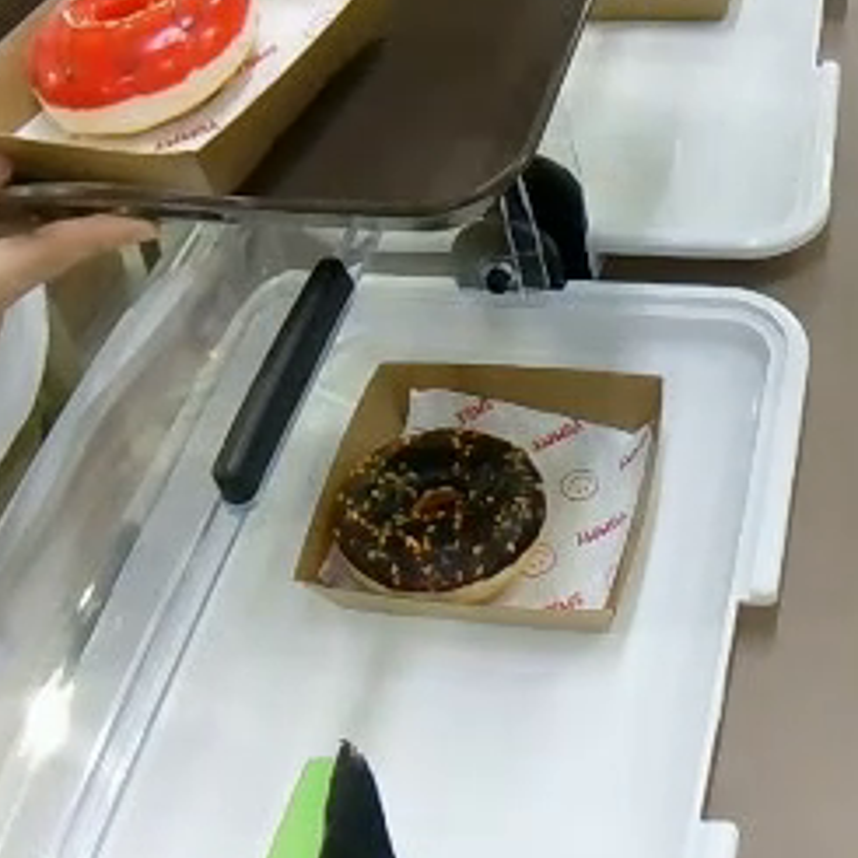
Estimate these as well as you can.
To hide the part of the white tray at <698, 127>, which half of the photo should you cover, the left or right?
Right

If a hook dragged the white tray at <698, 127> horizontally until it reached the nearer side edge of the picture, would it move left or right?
Right

